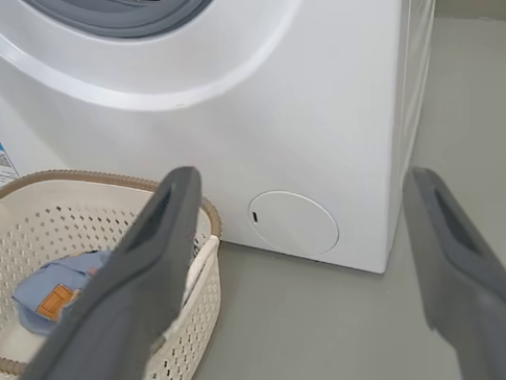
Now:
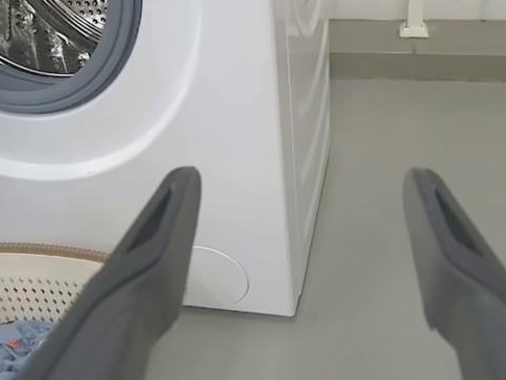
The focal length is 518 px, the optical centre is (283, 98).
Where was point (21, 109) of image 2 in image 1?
[108, 32]
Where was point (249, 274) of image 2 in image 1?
[344, 224]
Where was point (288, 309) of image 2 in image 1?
[379, 265]
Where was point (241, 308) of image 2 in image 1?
[331, 258]
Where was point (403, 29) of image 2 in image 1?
out of view
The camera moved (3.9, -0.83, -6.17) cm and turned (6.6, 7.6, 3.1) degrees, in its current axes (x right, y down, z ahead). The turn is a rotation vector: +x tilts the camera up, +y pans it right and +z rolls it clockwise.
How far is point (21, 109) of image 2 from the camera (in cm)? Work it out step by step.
Same point in image 1: (108, 32)
Lens distortion: small
Without the rotation = (108, 32) rotated by (-6.6, -7.6, -3.1) degrees = (27, 102)
Shift in y = 102 - 109 = -7 px, too small to triangulate
Estimated depth ~ 55.3 cm
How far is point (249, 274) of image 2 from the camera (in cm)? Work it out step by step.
Same point in image 1: (344, 224)
Lens distortion: small
Without the rotation = (344, 224) rotated by (-6.6, -7.6, -3.1) degrees = (284, 286)
Shift in x = 284 - 249 = 35 px
Pixels from centre = 284 - 283 = 1 px
Depth = (focal length * move right - pixels from centre * move ahead) / shift = (518 * 3.9 - 1 * (-6.17)) / 35 = (2020.2 - (-6.17)) / 35 = 2026.37 / 35 = 57.9 cm
